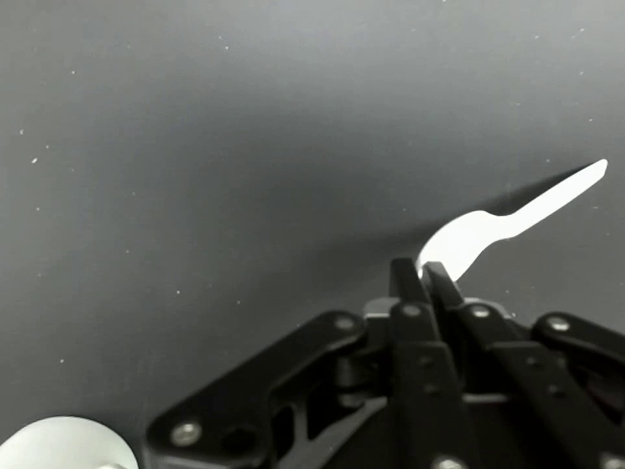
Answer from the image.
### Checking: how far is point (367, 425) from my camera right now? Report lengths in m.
0.090 meters

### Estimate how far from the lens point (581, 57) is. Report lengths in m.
0.229 meters

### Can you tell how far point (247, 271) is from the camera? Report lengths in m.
0.237 meters

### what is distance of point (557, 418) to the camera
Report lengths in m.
0.079 meters

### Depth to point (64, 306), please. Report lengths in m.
0.233 meters

